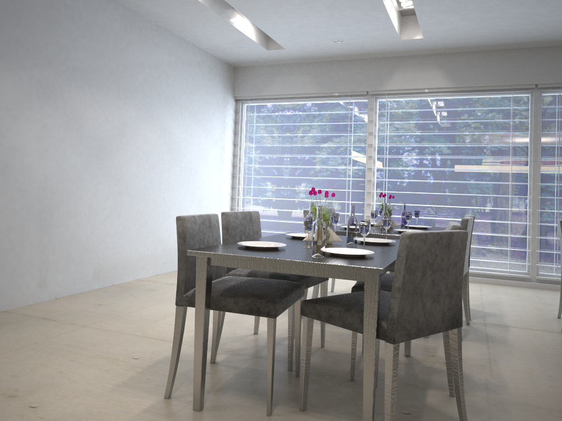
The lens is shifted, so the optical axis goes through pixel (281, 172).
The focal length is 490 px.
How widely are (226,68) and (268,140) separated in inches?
41.9

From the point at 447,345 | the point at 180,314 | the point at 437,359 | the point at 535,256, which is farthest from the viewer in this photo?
the point at 535,256

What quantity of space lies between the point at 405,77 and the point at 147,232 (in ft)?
10.8

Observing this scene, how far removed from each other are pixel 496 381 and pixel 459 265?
3.01 feet

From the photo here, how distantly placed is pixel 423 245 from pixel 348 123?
4.35 metres

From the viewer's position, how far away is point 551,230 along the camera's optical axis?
5075 millimetres

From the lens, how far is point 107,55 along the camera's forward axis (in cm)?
419

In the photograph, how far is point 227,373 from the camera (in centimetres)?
234

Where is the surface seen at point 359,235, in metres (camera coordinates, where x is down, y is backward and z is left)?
(0.42, -3.21, -0.52)

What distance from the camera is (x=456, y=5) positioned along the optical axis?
4.06 meters

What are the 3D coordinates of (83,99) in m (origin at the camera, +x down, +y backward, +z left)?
(-0.59, -3.93, 1.60)

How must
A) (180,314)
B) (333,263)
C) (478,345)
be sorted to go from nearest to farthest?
1. (333,263)
2. (180,314)
3. (478,345)

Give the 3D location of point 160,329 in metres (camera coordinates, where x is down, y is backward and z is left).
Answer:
(0.98, -3.01, 0.75)

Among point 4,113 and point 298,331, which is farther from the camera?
point 4,113

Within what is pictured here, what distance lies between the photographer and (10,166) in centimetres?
333

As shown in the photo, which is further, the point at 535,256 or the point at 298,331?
the point at 535,256

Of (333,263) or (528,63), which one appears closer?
(333,263)

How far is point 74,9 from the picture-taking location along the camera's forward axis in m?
3.83

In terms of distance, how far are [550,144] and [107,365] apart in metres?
4.77

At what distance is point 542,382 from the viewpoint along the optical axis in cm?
237

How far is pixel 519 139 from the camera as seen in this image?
5.24m

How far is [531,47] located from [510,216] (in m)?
1.80

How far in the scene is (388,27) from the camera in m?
4.66
